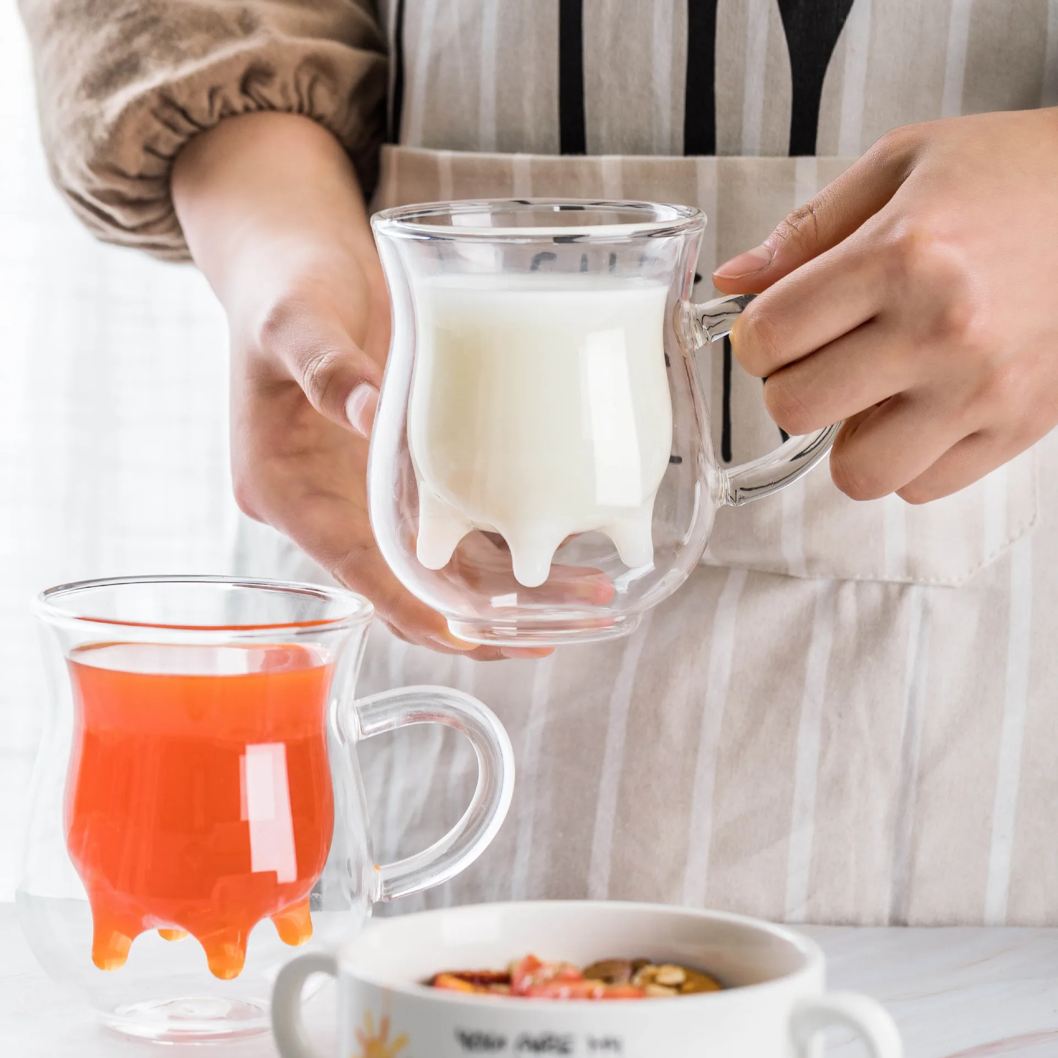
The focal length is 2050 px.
- What distance is the glass mug with milk at (549, 416) from the camera at?
- Depth: 0.478 m.
- how far is the double wall glass mug at (216, 797) from the glass mug with milk at (549, 416) in real life
- ~0.118 m
- Please tell me the depth of pixel (594, 131) as seen from the camera.
- Somewhere near 0.702 m.
